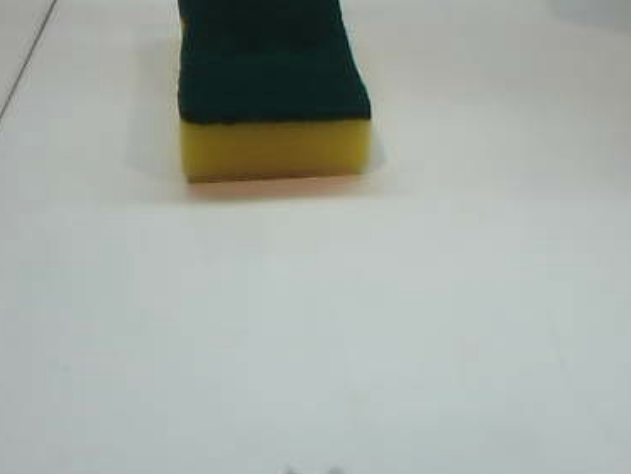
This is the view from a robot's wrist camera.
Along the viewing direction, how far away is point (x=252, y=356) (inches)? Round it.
About 9 inches.
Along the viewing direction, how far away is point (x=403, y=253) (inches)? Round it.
About 11 inches.
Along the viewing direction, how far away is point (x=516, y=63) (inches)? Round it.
About 14 inches.
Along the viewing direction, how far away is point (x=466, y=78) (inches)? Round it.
About 14 inches.
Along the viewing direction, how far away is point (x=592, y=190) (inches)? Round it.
About 12 inches.
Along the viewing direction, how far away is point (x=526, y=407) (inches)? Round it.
About 9 inches.
